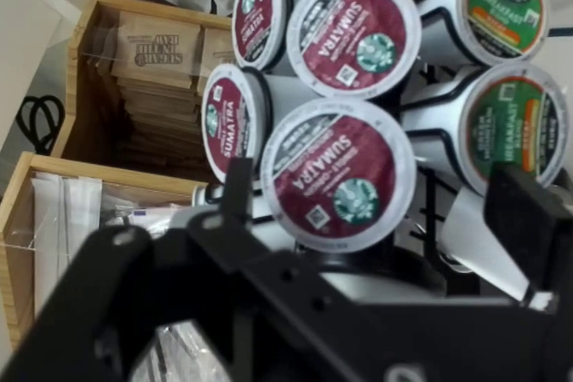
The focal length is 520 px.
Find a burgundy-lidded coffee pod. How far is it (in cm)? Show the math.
Pixel: (337, 177)
Edges: (338, 98), (338, 253)
Apparent size = 253 - 98 = 155 px
Real size: about 5.2 cm
Distance from the camera = focal length * real size / apparent size = 520 * 5.2 / 155 = 17.4 cm
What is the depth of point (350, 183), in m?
0.180
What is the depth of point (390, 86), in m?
0.191
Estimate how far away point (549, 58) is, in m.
0.567
